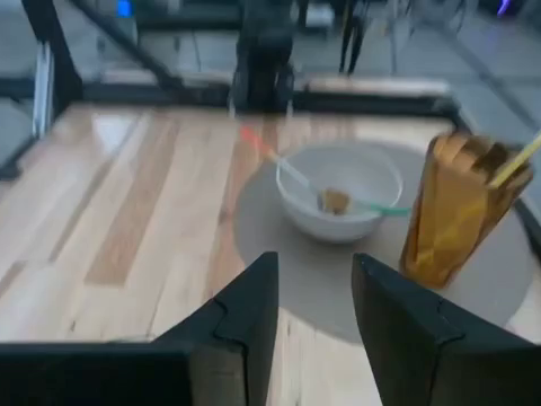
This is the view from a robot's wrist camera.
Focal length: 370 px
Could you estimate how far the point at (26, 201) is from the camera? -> About 49.1 cm from the camera.
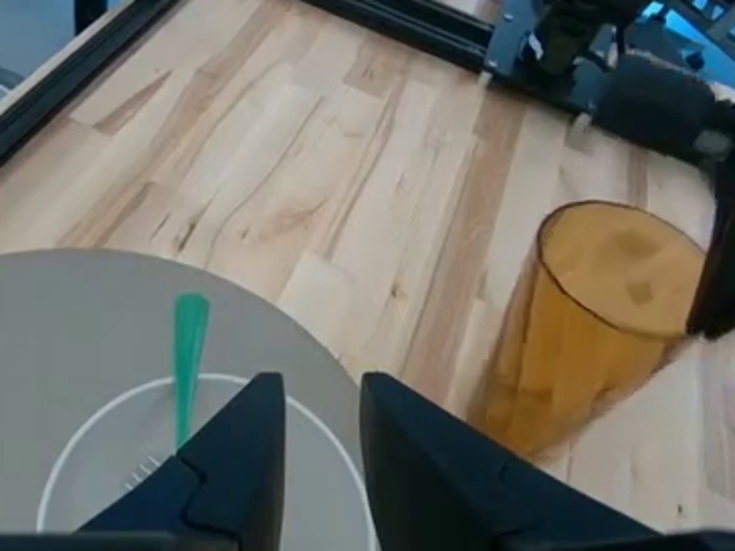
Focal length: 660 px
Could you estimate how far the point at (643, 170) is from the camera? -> About 69.8 cm from the camera.
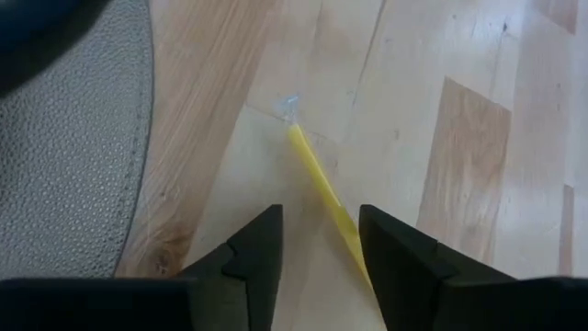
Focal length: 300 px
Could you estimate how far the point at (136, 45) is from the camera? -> About 12.2 cm from the camera.
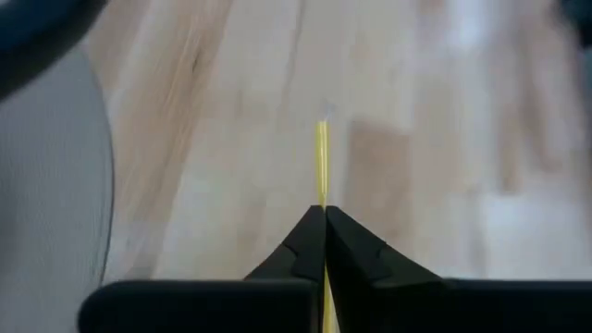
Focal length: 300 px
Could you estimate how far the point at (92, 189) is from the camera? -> About 15.0 cm from the camera.
